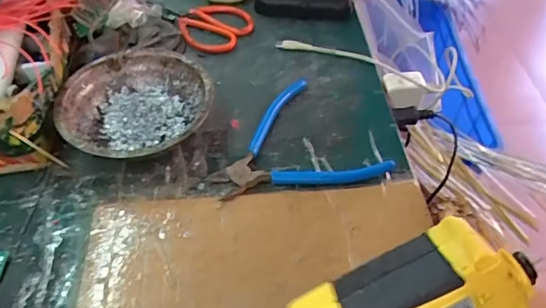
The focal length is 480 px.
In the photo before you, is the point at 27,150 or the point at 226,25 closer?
the point at 27,150

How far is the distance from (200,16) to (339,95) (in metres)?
0.185

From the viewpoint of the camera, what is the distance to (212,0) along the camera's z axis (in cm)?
57.1

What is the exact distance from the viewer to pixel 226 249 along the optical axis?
1.156ft

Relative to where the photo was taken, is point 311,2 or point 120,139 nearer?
point 120,139

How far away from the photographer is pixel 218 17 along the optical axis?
54.0 centimetres

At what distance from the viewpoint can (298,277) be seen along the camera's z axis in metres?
0.340

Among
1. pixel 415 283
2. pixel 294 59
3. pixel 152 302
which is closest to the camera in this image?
pixel 415 283

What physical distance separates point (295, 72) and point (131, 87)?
0.161 metres

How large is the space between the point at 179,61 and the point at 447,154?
29.53 inches

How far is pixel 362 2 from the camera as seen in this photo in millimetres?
574

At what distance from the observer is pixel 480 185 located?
2.975 feet

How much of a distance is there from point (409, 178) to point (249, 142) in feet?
0.462

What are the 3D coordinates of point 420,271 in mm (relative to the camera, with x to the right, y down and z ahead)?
(54, 43, 174)

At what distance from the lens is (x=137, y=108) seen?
17.00 inches

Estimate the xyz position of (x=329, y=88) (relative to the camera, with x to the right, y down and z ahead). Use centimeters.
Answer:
(5.6, -6.5, 47.6)

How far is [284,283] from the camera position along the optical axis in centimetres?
33.6

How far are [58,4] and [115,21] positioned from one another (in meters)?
0.091

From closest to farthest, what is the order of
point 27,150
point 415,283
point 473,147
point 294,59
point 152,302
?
point 415,283 < point 152,302 < point 27,150 < point 294,59 < point 473,147

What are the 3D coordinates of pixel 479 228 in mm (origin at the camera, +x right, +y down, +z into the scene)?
(323, 116, 746)

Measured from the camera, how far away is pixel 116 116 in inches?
16.96

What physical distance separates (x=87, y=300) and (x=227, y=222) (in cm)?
11.2
